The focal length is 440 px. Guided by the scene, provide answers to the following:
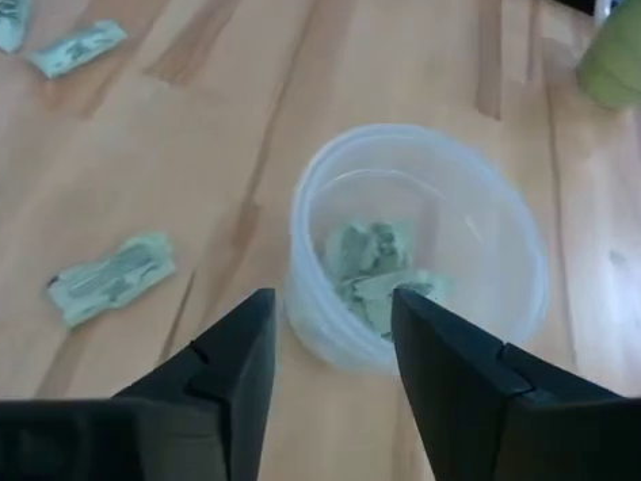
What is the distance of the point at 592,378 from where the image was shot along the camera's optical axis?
26.5cm

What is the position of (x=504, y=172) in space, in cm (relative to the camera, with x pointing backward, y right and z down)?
(-32.0, 13.2, -4.9)

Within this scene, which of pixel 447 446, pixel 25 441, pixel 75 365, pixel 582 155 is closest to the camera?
pixel 25 441

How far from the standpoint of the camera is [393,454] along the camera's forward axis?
21.4 cm

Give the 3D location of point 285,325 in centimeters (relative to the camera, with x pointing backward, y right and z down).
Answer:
(-22.7, -1.8, 4.4)

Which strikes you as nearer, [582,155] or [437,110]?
[437,110]

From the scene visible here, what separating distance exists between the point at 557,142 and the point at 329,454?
0.959 ft

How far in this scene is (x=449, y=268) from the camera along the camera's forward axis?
0.22 metres

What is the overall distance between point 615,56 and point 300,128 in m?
0.27

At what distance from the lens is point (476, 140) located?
327mm

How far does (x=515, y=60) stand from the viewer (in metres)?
0.39

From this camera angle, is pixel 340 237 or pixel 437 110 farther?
pixel 437 110

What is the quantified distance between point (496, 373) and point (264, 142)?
22.9cm

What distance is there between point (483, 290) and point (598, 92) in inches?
11.52

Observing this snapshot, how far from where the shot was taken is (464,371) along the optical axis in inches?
2.89

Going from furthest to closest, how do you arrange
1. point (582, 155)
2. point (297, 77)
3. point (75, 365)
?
1. point (582, 155)
2. point (297, 77)
3. point (75, 365)

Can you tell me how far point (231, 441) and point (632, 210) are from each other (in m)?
0.38

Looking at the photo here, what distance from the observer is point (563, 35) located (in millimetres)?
428

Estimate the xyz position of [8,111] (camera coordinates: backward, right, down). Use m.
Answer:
(-0.234, -0.172, -0.071)

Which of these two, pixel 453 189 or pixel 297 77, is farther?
pixel 297 77

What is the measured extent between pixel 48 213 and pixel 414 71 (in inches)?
10.71

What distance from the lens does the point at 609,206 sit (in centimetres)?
33.5

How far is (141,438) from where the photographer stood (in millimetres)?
33
